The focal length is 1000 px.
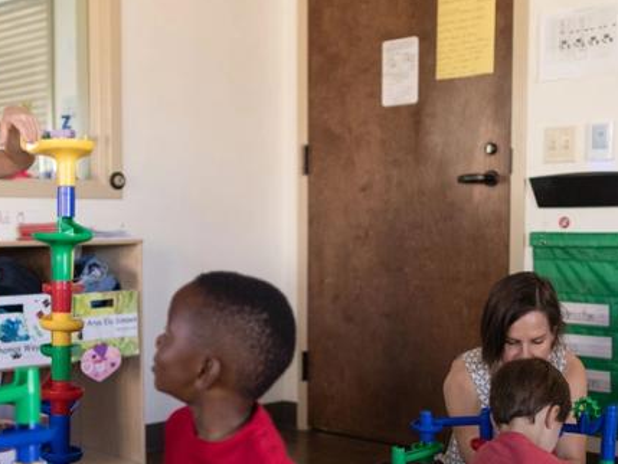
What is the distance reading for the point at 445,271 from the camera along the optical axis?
13.3 feet

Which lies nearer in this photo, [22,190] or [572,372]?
[572,372]

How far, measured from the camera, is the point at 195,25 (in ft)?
14.1

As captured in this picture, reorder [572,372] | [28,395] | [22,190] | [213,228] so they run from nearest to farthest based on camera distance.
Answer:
[28,395] → [572,372] → [22,190] → [213,228]

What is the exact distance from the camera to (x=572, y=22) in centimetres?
371

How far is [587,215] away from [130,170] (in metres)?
1.77

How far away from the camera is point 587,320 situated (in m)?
3.66

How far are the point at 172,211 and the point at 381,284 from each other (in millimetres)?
940

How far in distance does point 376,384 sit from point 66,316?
2.60 meters

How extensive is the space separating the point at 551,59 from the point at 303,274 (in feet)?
4.84

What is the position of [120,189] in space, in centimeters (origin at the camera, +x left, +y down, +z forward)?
(75, -17, 396)

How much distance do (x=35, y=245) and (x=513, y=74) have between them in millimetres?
1885

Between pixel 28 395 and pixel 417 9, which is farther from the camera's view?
pixel 417 9

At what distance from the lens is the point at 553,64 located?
12.3ft

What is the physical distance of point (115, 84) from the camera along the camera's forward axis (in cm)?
396

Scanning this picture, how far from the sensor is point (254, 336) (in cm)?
132

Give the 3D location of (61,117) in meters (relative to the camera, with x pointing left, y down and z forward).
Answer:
(1.11, -0.51, 4.45)

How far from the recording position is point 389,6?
4.25 m

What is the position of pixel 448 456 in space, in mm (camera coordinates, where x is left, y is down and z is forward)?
(-425, 685, 3027)

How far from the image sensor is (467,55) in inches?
157

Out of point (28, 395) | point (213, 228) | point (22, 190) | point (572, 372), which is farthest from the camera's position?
point (213, 228)

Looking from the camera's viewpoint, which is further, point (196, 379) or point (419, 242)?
point (419, 242)

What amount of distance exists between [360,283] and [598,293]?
1.08m
